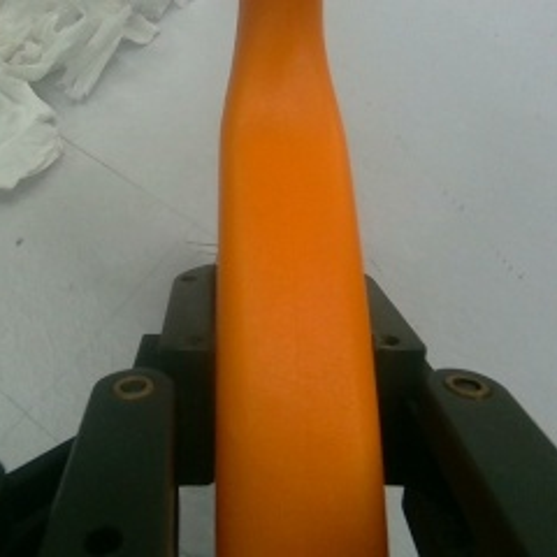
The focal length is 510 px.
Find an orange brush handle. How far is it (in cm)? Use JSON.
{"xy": [298, 460], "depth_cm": 6.8}
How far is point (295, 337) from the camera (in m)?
0.075
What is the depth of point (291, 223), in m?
0.083
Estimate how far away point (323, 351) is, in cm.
7.4
